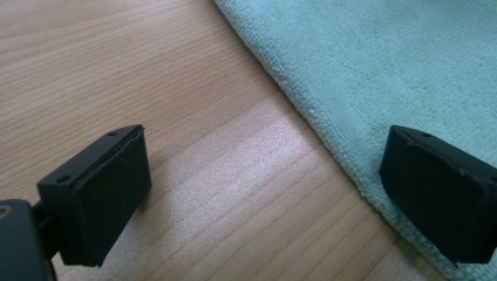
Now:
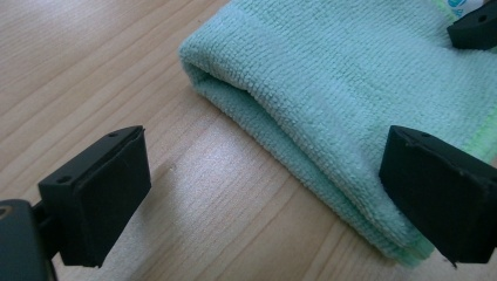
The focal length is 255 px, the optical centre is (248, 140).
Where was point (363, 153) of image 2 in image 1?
moved
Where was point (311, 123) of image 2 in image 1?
moved
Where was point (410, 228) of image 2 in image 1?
on the gripper
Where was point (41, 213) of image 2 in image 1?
on the gripper
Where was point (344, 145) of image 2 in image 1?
moved
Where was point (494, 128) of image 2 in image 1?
out of view
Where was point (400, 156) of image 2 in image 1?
on the gripper
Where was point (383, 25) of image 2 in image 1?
out of view
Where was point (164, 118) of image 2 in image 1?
[327, 228]
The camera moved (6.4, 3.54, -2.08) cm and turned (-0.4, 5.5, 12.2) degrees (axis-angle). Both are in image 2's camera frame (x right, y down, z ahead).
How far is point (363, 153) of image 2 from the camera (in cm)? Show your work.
In image 1: it moved, so can't triangulate
Estimated depth ≈ 9.0 cm
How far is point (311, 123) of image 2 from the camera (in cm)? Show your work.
In image 1: it moved, so can't triangulate
Estimated depth ≈ 8.8 cm
